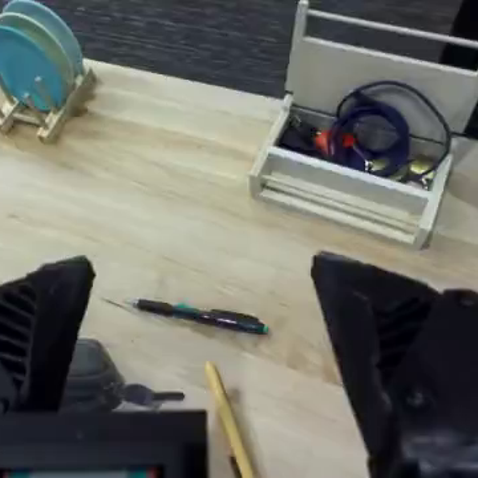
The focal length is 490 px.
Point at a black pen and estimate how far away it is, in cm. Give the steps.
Pixel: (201, 316)
Edges: (133, 302), (268, 327)
Size in pixels = √((268 − 133)² + (327 − 302)²) = 137 px
True size ≈ 13.5 cm
Depth = focal length × true size ÷ size in pixels = 490 × 13.5 ÷ 137 = 48.3 cm
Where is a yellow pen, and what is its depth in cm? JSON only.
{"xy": [226, 418], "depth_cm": 42.4}
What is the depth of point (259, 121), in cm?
59.5
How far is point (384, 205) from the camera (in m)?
0.506
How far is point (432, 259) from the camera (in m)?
0.480
